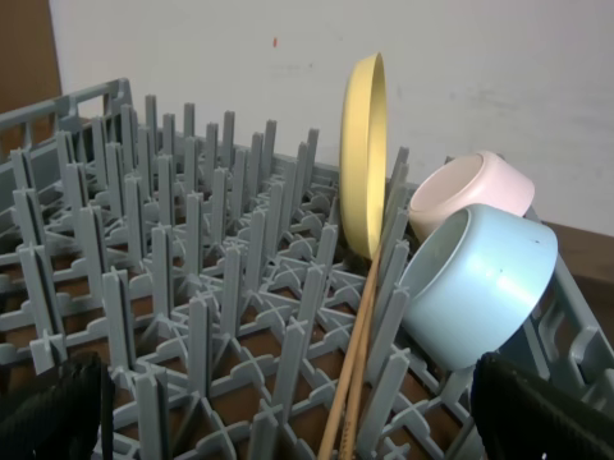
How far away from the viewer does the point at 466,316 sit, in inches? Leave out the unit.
9.7
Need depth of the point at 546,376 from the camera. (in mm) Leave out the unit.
265
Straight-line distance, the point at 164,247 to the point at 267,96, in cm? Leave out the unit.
37.5
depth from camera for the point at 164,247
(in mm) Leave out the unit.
274
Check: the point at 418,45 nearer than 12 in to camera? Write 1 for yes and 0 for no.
0
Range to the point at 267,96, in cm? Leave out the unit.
58.7
